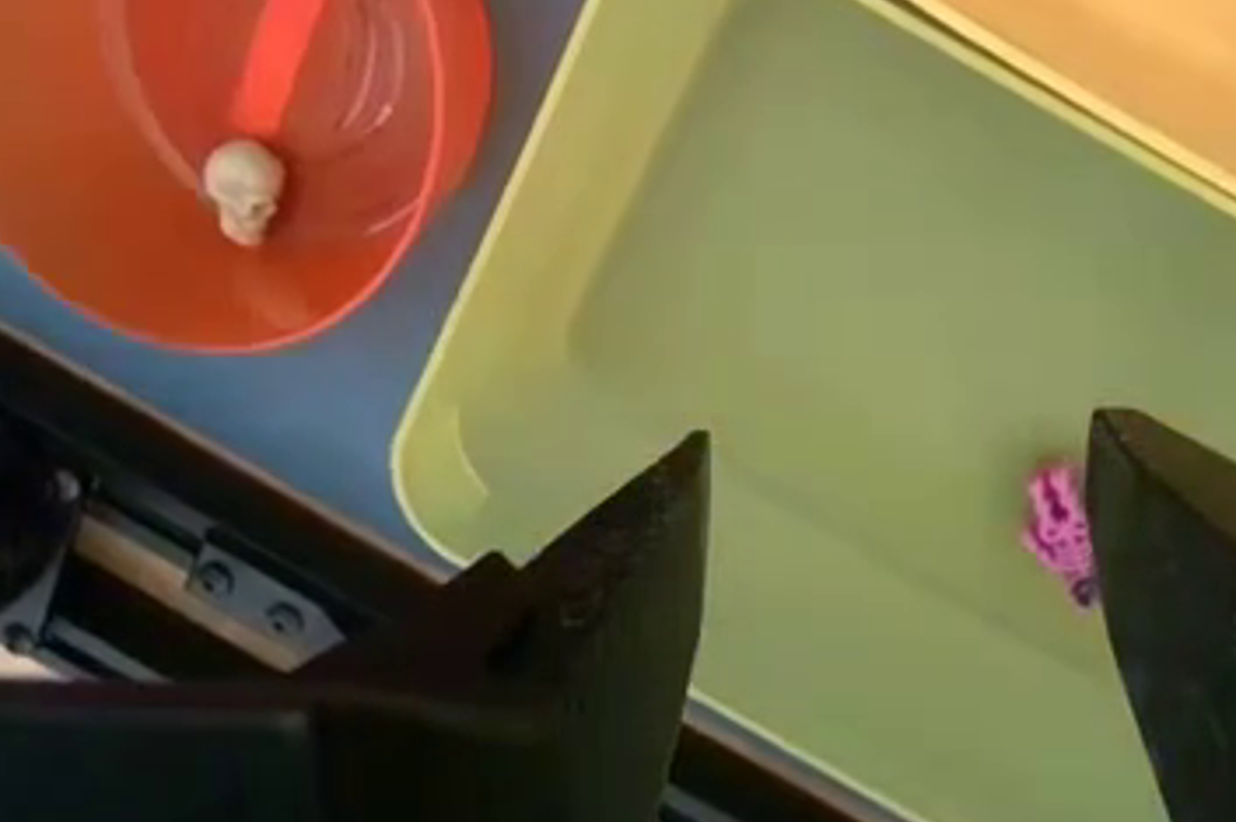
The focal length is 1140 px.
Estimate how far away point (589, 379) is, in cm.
26.8
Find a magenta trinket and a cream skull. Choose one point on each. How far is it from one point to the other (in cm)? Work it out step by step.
Magenta trinket: pixel (1059, 529), depth ≈ 24.9 cm
Cream skull: pixel (246, 183), depth ≈ 25.7 cm
Offset across the image ≈ 19.8 cm
Depth offset = 25.7 - 24.9 = 0.8 cm
Distance = √(offset across the image² + depth offset²) = √(19.8² + 0.8²) = 19.8 cm
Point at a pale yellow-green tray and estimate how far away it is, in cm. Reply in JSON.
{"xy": [793, 155], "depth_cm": 24.5}
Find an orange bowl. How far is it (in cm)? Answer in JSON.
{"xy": [194, 29], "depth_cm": 26.2}
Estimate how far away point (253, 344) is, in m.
0.230
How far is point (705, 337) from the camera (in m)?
0.262
